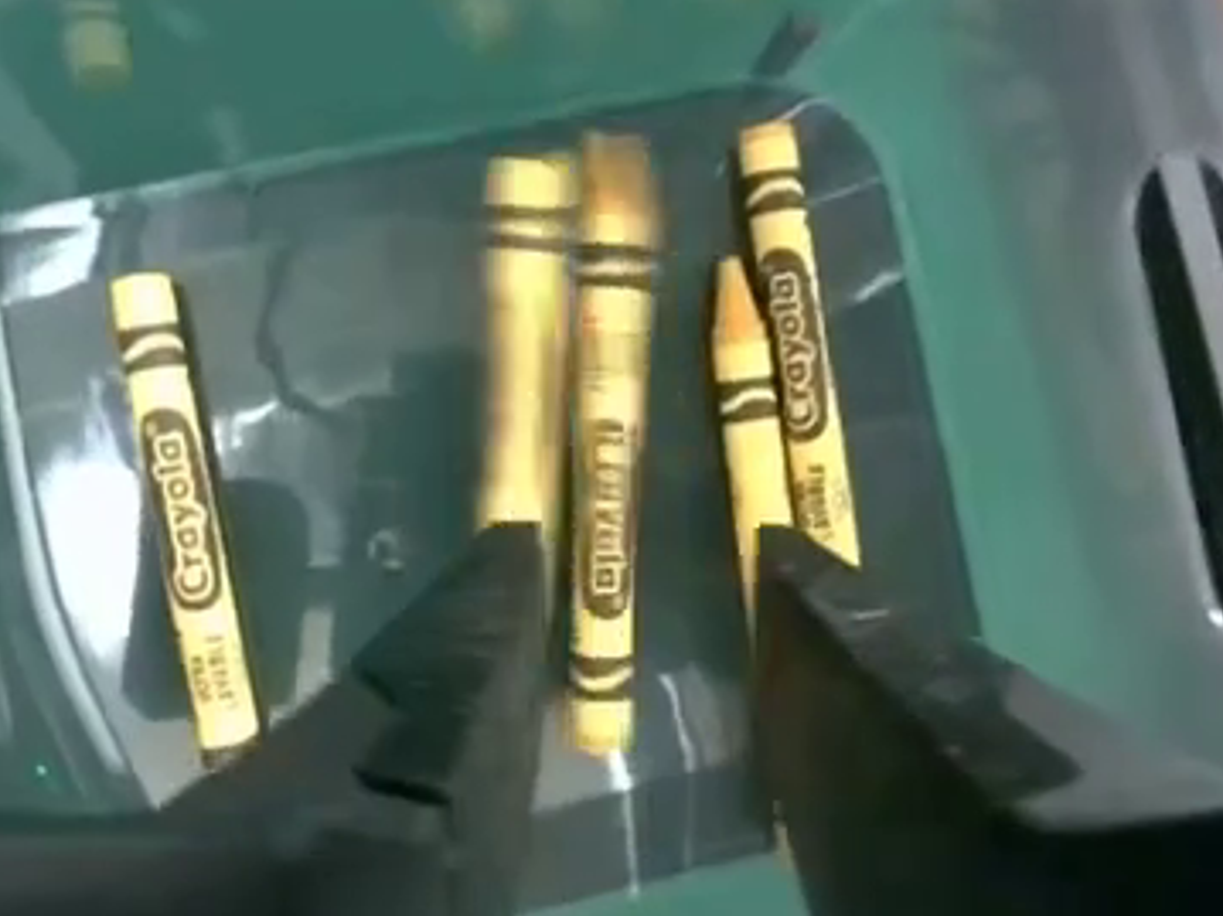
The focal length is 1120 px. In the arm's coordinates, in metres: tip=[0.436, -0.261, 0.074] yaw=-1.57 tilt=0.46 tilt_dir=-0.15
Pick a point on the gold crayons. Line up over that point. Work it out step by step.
Gold crayons: pixel (587, 440)
Going straight down, the gripper lands at: (613, 561)
Offset right in the image ≈ -0.004 m
Offset up in the image ≈ 0.017 m
Image right, in the arm's axes = (cos(yaw), sin(yaw)) = (cos(-1.57), sin(-1.57)) = (0.001, -1.000)
Image up, in the arm's axes = (-sin(yaw), cos(yaw)) = (1.000, 0.001)
Move = offset right × image right + offset up × image up = -0.004 × (0.001, -1.000) + 0.017 × (1.000, 0.001) = (0.017, 0.004) m
Goal = tip + move = (0.436, -0.261) + (0.017, 0.004) = (0.453, -0.257) m
Distance to move = √(0.017² + 0.004²) = 0.017 m
Lined up before moving (within 0.02 m)? 0.017 < 0.02, so yes
